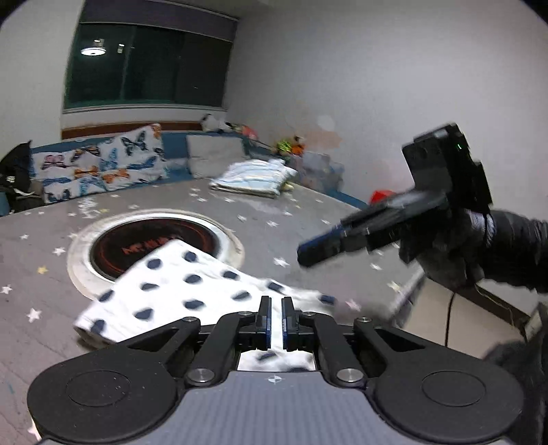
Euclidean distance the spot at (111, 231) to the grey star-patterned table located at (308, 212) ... 46.2 centimeters.
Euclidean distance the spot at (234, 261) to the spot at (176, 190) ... 37.8 centimeters.
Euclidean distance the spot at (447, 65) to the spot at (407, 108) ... 50.9 centimeters.
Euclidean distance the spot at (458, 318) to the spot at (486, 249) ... 158.3 centimeters.
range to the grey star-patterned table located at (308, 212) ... 65.0 centimeters.
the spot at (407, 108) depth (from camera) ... 151.6 centimeters.
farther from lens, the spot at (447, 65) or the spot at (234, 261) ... The spot at (447, 65).
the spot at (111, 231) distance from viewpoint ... 40.3 centimeters.
